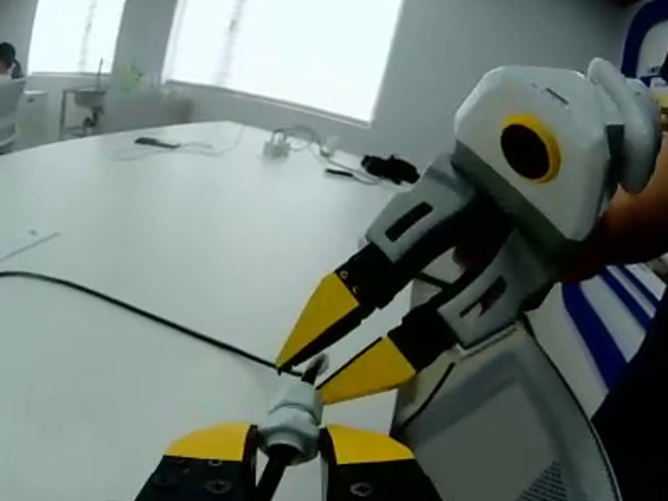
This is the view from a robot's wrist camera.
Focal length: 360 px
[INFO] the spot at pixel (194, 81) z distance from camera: 2.56 meters
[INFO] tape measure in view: no
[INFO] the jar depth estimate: no jar visible
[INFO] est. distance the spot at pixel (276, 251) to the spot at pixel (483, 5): 2.30 meters
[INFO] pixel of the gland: (290, 419)
